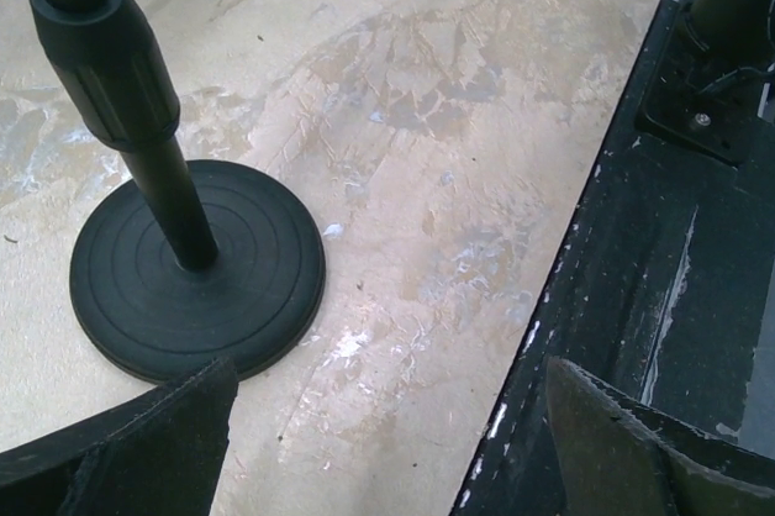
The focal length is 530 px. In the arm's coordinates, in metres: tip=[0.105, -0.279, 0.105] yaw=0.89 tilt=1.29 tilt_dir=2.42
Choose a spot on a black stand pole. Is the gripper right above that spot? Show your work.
Black stand pole: pixel (198, 264)
Spot straight below the gripper: (369, 430)
Offset right in the picture ~ -0.077 m
Offset up in the picture ~ 0.062 m
Picture right, in the arm's axes = (cos(yaw), sin(yaw)) = (cos(0.89), sin(0.89)) = (0.629, 0.777)
Picture up, in the arm's axes = (-sin(yaw), cos(yaw)) = (-0.777, 0.629)
Move = offset right * picture right + offset up * picture up = -0.077 * (0.629, 0.777) + 0.062 * (-0.777, 0.629) = (-0.097, -0.021) m
Target = tip + move = (0.105, -0.279) + (-0.097, -0.021) = (0.008, -0.300) m
Distance to move = sqrt((-0.097)**2 + (-0.021)**2) = 0.099 m
Lined up (within 0.02 m)? 0.099 >= 0.02, so no
